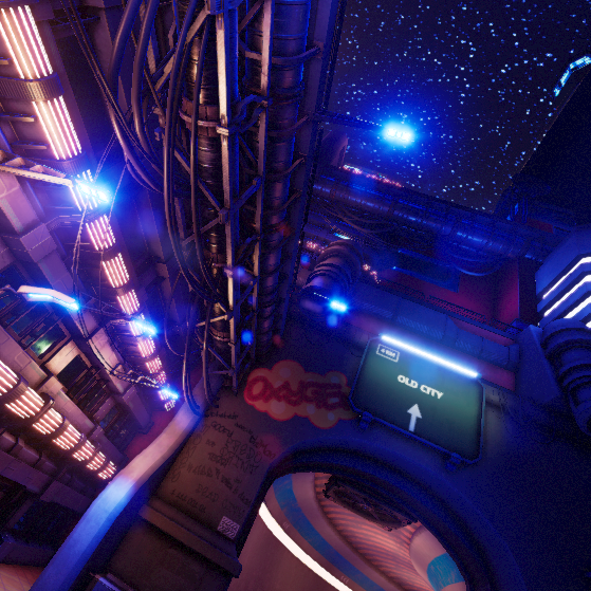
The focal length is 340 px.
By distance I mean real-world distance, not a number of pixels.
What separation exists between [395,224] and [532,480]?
112 ft

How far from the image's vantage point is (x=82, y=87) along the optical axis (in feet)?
30.7

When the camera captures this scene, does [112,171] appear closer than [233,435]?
Yes

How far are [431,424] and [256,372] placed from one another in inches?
426

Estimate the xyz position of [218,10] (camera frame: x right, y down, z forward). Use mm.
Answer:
(-1500, -5503, 6410)

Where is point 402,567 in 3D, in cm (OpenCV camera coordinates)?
(1163, 2985, 3803)

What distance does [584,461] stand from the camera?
67.5ft

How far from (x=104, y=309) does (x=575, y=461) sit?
85.8ft

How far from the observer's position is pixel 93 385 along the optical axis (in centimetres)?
1466

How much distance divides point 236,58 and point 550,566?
24836 millimetres

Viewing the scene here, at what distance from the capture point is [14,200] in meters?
8.09

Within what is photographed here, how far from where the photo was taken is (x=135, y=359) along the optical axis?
53.2 feet

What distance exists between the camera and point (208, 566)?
14.8 m

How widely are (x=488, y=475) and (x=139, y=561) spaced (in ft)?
59.9

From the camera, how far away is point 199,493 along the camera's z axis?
16885 mm

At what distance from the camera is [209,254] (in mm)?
12056

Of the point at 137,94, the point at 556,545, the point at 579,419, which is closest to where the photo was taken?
the point at 137,94

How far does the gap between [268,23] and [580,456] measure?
26.8 metres

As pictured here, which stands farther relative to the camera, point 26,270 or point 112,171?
point 112,171

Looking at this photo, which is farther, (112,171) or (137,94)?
(112,171)

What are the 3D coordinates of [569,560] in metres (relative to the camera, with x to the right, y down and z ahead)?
(13.30, 12.93, 17.26)

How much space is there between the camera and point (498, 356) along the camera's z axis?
26.6 m

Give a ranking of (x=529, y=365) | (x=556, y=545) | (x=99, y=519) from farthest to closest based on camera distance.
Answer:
(x=529, y=365) → (x=556, y=545) → (x=99, y=519)
